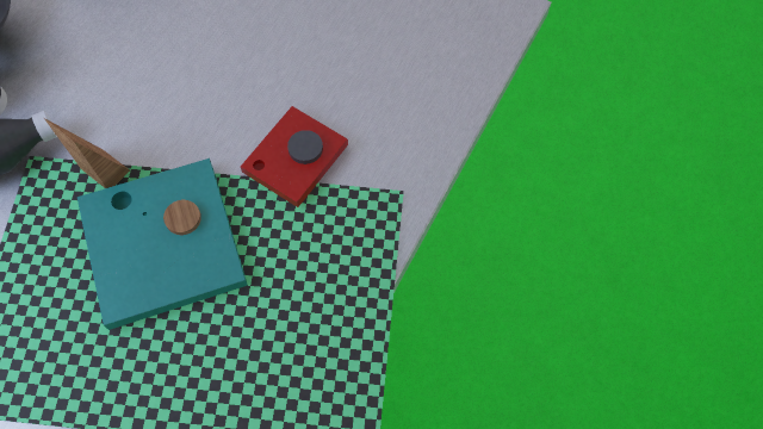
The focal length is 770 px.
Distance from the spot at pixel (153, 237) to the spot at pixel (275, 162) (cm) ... 14.6
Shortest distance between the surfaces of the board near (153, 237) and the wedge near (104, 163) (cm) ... 0.5
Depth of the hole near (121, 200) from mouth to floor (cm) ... 1.4
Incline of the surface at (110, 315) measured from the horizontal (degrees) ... 1
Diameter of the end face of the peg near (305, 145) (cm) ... 3.7
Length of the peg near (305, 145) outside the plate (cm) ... 0.8
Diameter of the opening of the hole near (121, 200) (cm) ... 2.1
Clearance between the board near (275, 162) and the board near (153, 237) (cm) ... 2.8
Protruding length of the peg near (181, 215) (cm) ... 0.7
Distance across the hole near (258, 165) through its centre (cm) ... 1.2
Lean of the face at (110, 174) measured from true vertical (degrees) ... 0
